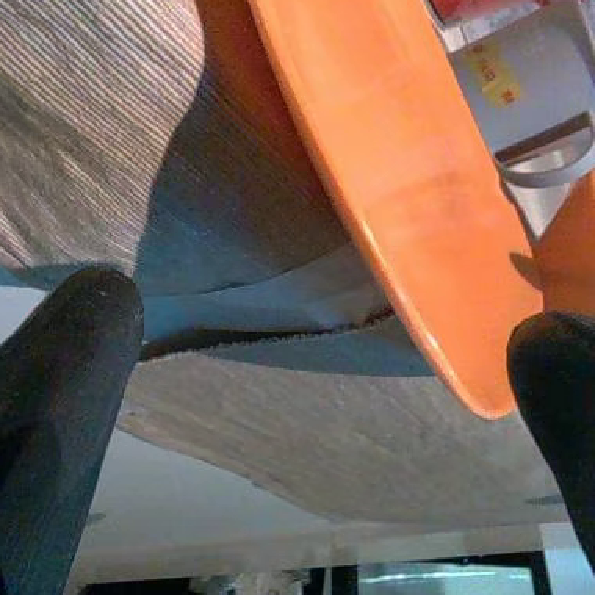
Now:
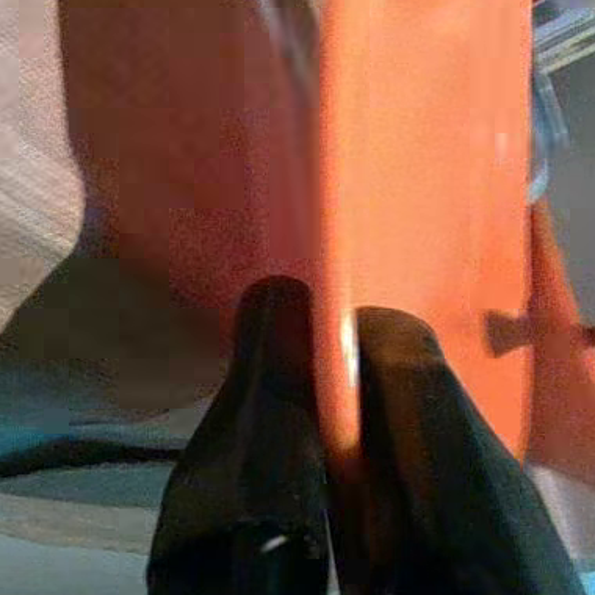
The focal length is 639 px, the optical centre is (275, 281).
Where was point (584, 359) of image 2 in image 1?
out of view
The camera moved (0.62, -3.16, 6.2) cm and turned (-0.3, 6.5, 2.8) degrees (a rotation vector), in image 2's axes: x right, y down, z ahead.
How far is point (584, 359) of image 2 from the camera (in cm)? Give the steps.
Same point in image 1: out of view, so can't triangulate
Depth by eye ≈ 25.7 cm
